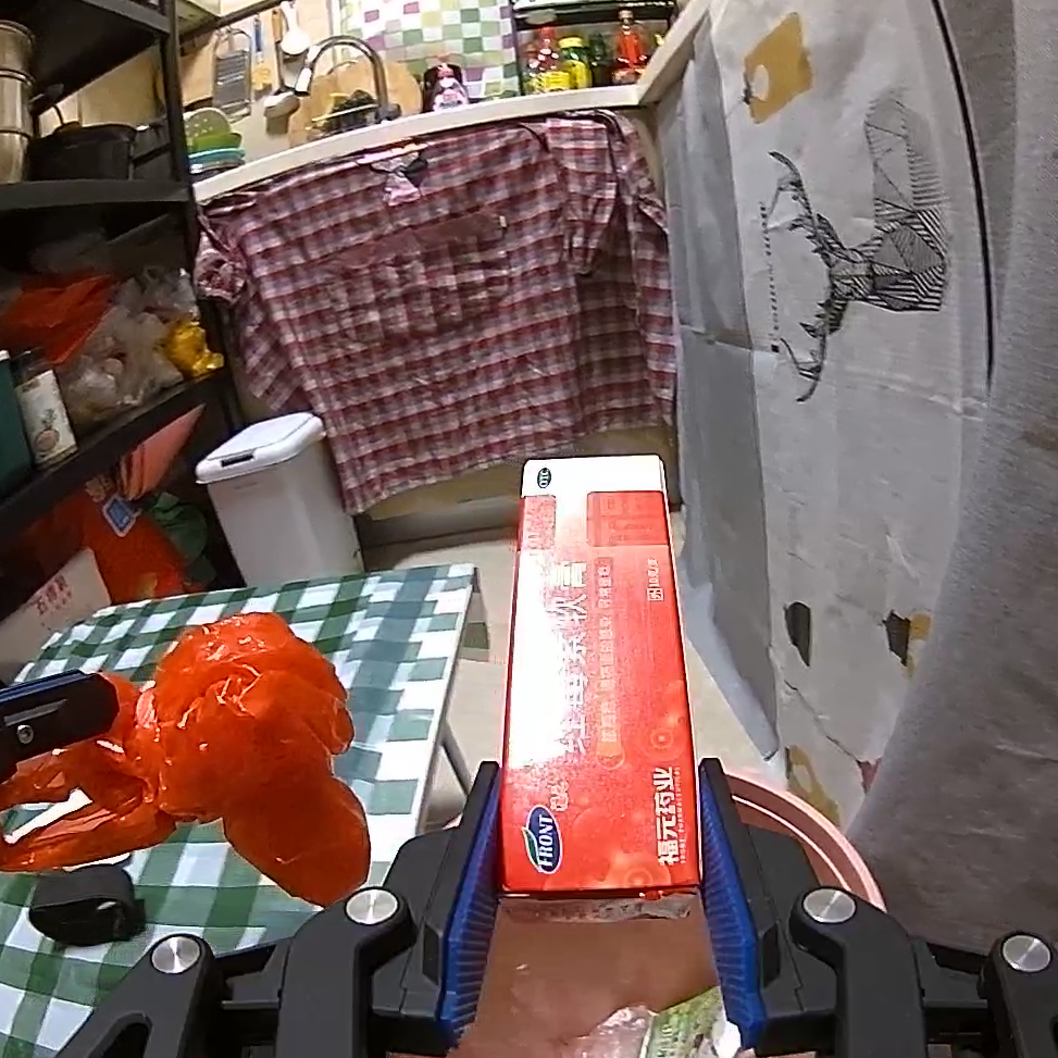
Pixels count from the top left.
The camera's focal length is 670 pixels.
Set the gripper width for the long red carton: how wide is it? Tell me briefly.
3.3 cm, roughly.

Where along the depth axis is the white bin seen at [270, 478], counting from the camera? Tell me briefly.
Close to 93.4 cm.

How far back from the lens is the pink bin seen at [662, 974]? Tell me briefly.
Approximately 47.2 cm.

Distance of the long red carton from the lens? Tell me briefly.
11.5 cm from the camera.

